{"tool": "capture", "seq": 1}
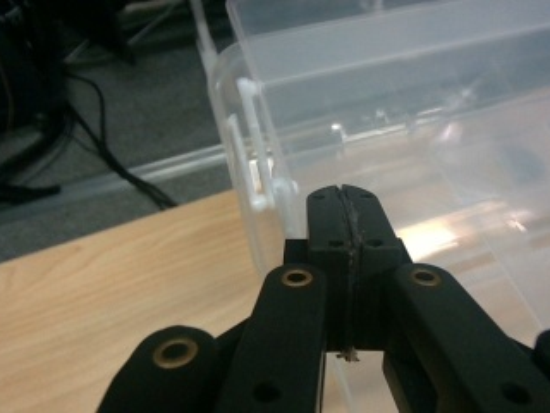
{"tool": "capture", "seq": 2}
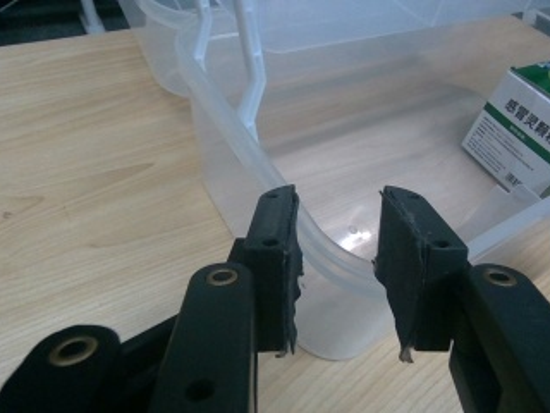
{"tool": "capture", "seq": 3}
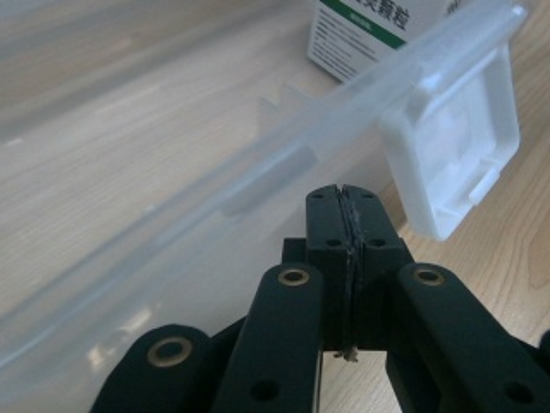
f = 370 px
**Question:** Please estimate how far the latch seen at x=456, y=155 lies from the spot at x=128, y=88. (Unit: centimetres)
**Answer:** 18.5 centimetres

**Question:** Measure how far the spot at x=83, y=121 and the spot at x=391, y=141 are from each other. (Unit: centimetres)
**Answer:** 17.3 centimetres

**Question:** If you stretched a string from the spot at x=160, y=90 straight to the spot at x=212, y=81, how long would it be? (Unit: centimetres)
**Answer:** 3.1 centimetres

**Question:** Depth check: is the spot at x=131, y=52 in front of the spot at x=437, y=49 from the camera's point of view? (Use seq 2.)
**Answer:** yes

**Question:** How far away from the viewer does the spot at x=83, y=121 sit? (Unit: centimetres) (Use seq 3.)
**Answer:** 20.9 centimetres

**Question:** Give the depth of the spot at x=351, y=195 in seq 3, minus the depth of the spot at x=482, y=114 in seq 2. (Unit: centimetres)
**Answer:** -17.8 centimetres

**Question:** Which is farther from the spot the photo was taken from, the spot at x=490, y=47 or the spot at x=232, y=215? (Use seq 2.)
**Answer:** the spot at x=490, y=47

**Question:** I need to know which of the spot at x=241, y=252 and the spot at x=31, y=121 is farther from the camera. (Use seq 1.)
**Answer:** the spot at x=31, y=121

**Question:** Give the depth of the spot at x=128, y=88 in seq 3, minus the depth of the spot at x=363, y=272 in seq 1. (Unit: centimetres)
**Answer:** 14.3 centimetres

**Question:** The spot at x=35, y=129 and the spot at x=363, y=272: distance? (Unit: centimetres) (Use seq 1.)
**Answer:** 150.7 centimetres

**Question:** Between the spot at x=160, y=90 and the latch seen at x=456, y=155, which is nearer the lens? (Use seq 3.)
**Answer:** the latch seen at x=456, y=155

